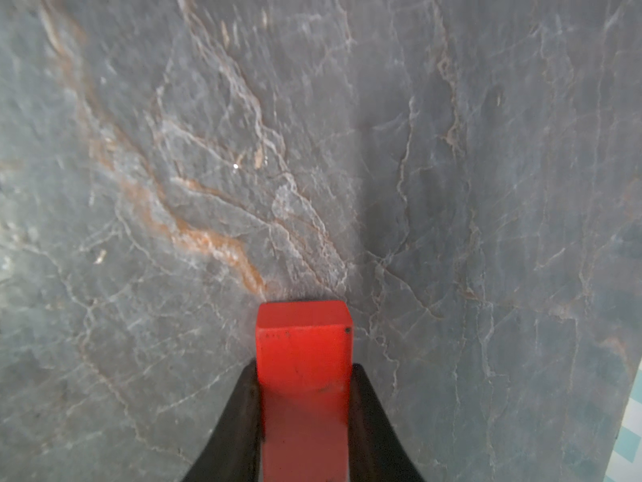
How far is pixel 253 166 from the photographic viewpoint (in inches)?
3.27

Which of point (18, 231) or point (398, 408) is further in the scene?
point (398, 408)

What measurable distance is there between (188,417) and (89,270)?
0.191 ft

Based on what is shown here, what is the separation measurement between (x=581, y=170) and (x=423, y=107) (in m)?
0.110

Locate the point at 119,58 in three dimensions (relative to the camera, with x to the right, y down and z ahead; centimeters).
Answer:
(-5.1, -4.3, 6.4)

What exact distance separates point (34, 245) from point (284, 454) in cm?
8.9

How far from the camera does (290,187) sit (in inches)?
3.52

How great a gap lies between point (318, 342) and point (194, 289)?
0.140ft

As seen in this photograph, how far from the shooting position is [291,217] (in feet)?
0.302

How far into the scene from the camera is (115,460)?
0.088m

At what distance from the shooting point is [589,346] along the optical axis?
0.202 meters

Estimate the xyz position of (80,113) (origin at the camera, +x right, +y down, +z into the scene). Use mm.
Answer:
(-61, -30, 64)

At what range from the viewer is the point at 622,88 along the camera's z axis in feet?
0.480

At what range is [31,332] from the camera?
2.78 inches

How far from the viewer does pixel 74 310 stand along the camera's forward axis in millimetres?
73

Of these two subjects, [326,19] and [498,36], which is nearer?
[326,19]

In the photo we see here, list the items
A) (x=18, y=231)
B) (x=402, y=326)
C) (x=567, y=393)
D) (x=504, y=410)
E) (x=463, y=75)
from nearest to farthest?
(x=18, y=231) → (x=463, y=75) → (x=402, y=326) → (x=504, y=410) → (x=567, y=393)

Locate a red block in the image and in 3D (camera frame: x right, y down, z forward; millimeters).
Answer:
[304,334], at (-5, 26, 80)
